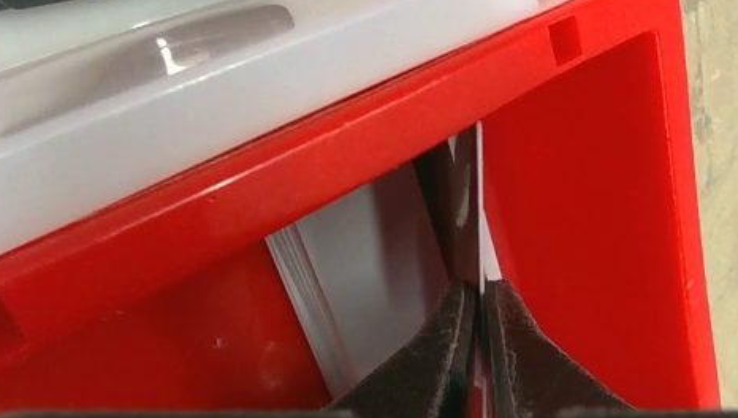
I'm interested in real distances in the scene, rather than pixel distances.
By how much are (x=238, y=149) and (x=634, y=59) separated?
0.272 feet

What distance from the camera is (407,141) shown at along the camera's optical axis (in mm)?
97

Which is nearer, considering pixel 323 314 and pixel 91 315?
pixel 91 315

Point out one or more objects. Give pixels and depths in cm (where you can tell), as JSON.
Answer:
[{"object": "red bin", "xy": [586, 195], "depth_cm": 15.7}, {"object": "card", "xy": [483, 231]}]

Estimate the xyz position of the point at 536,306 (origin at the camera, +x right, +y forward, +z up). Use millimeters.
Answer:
(48, 193, -28)

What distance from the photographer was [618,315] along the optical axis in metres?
0.166

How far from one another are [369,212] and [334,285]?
0.067 feet

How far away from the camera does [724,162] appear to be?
29.2 cm

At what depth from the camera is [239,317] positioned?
0.170 metres

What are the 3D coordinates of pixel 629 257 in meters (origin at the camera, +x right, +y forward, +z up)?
(0.061, 0.155, -0.011)

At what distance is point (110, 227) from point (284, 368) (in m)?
0.107

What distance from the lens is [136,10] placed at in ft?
0.489

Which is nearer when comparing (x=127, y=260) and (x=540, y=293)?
(x=127, y=260)

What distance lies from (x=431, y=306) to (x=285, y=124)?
0.117m

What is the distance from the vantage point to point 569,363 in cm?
9.2

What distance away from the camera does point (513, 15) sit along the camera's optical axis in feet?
0.347

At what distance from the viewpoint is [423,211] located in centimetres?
19.0

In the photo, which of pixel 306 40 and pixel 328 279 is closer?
pixel 306 40
